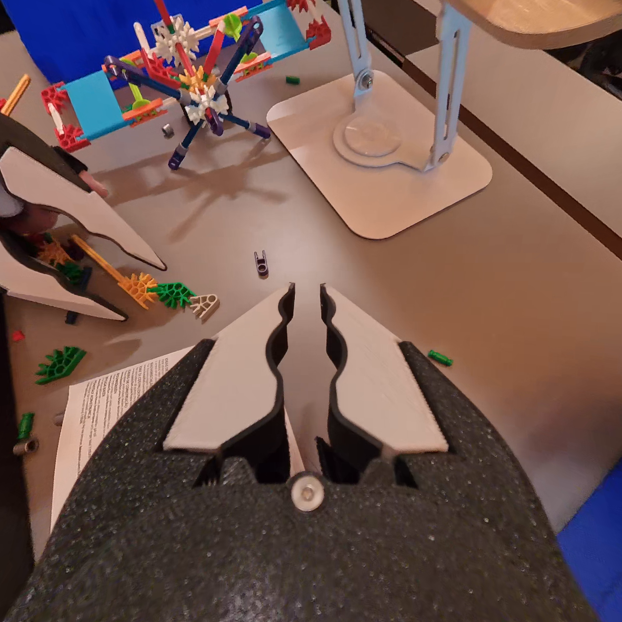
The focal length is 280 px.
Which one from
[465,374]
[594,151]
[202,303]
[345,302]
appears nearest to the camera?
[345,302]

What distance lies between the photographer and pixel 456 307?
23.3 centimetres

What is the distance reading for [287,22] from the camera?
0.883 feet

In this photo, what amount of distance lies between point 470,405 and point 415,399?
0.047 feet

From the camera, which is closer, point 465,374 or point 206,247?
point 465,374

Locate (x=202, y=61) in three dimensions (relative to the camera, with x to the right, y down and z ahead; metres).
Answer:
(-0.147, -0.337, 0.381)

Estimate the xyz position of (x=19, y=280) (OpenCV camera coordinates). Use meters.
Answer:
(-0.184, -0.019, 0.175)

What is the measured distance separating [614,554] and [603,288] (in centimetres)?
19.7

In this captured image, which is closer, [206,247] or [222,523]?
[222,523]

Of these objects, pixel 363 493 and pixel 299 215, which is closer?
pixel 363 493

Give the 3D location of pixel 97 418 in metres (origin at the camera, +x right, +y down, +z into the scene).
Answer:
(-0.148, 0.075, 0.191)

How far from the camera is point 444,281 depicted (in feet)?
0.796

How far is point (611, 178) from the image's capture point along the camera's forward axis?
0.280m

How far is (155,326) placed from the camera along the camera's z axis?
235 mm

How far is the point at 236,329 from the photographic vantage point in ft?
0.326

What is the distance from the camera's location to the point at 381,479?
0.056 meters

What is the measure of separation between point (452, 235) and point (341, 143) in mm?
153

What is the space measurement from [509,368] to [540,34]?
0.194m

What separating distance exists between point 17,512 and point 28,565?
0.106ft

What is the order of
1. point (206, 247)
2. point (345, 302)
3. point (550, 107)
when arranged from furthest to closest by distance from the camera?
point (550, 107) > point (206, 247) > point (345, 302)

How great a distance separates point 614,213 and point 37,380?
528mm

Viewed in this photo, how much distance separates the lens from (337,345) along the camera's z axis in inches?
4.11

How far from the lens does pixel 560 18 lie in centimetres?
10.5
